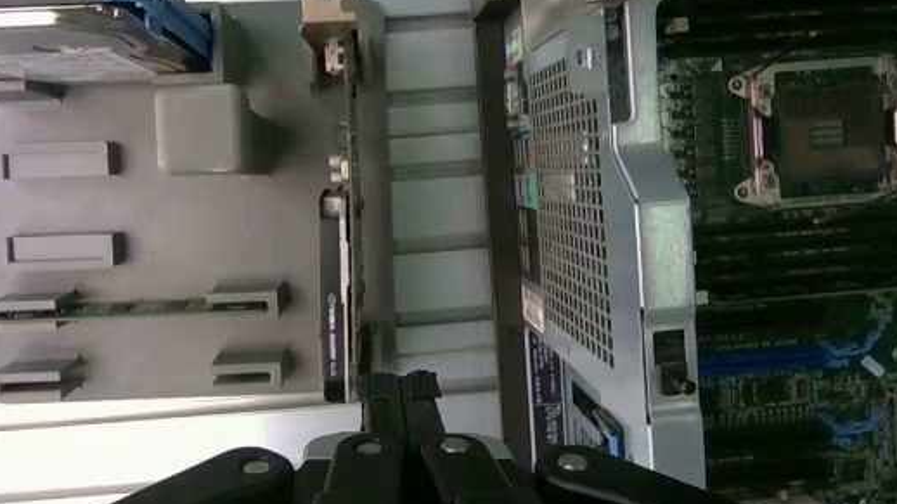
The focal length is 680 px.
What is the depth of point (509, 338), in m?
0.35
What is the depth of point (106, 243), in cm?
34.8
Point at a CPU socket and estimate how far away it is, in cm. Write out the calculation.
Pixel: (826, 120)
Edges: (818, 61), (825, 204)
Apparent size = sqrt((825 - 818)^2 + (204 - 61)^2) = 143 px
Actual size: about 7.5 cm
Distance = focal length * actual size / apparent size = 680 * 7.5 / 143 = 35.7 cm
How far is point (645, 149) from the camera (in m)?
0.21
